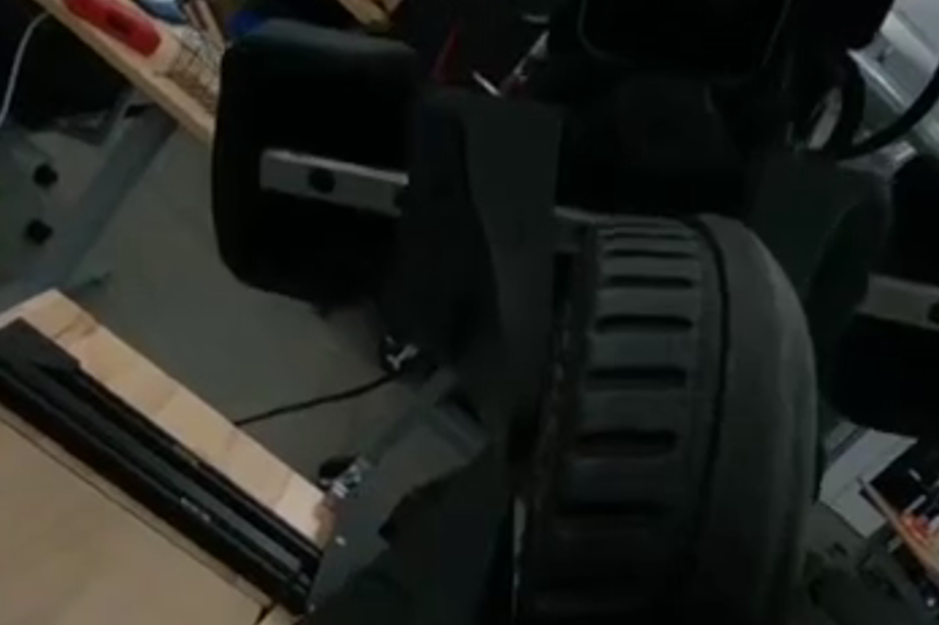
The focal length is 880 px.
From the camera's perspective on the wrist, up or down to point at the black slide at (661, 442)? Up
